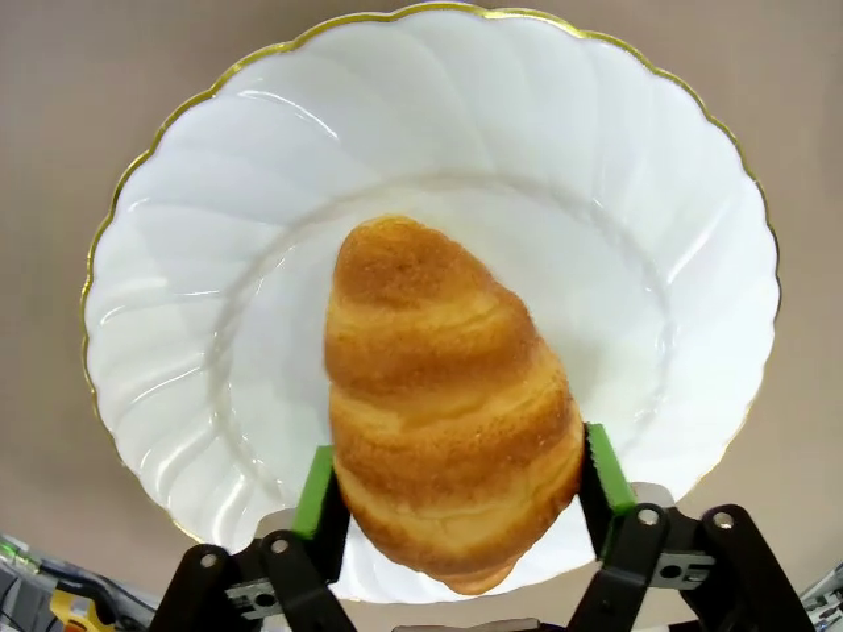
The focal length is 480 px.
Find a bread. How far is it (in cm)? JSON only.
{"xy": [457, 424], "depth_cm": 10.1}
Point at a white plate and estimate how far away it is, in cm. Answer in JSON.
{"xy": [522, 132], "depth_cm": 9.8}
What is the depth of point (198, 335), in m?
0.12
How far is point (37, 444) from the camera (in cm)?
15.4
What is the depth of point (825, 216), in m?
0.12
